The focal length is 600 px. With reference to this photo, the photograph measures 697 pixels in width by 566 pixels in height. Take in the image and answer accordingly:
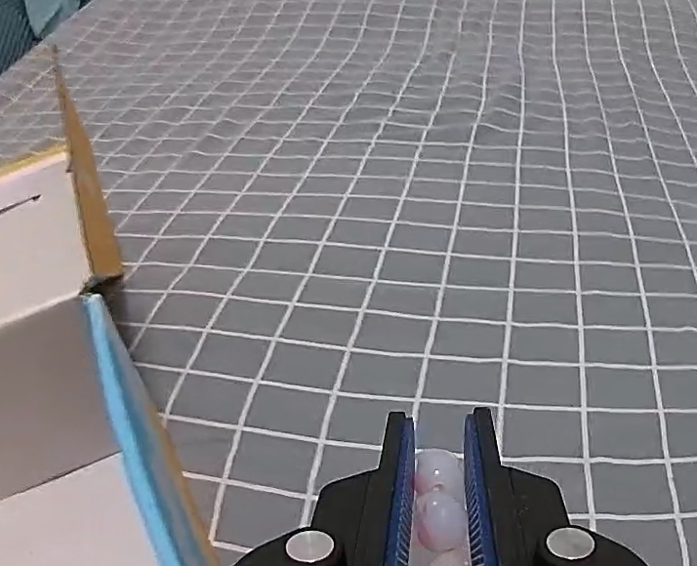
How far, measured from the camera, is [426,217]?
0.50m

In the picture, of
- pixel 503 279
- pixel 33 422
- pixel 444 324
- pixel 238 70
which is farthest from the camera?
pixel 238 70

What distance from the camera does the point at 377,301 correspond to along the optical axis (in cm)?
42.2

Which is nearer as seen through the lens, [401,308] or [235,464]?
[235,464]

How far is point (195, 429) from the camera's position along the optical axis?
0.34m

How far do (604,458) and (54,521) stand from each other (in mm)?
317

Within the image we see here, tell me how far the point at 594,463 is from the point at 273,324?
0.23 m

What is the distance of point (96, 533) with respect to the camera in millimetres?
293

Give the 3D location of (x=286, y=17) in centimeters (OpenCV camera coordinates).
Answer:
(-10.9, -42.2, 89.3)

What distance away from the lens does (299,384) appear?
1.206 ft

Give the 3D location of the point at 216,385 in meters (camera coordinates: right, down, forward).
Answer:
(-0.084, 0.064, 0.370)

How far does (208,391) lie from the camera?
36.6 cm

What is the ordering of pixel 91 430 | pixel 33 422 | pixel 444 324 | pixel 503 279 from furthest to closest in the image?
pixel 503 279 → pixel 444 324 → pixel 91 430 → pixel 33 422

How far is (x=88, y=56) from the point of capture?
883 millimetres

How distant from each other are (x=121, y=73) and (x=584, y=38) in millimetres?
693

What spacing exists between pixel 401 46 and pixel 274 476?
0.67 meters

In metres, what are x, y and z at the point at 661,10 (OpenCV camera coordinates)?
(0.504, -0.462, 0.825)

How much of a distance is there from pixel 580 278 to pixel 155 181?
41.5 cm

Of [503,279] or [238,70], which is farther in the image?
[238,70]

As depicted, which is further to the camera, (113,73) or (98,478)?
(113,73)

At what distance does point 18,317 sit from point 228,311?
0.618ft

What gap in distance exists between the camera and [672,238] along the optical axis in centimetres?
45.8

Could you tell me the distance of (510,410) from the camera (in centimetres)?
33.8
